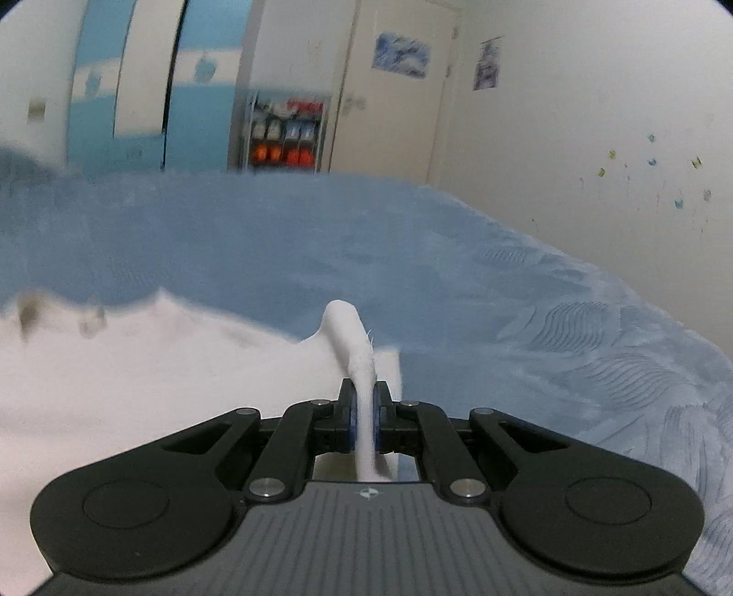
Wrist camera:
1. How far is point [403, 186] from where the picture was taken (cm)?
about 93.5 cm
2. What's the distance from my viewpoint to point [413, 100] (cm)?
about 217.6 cm
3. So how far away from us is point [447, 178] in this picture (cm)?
about 218.3 cm
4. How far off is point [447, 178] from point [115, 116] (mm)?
about 2149 mm
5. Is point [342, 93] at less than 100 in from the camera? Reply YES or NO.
YES
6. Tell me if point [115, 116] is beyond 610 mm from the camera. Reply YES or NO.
YES
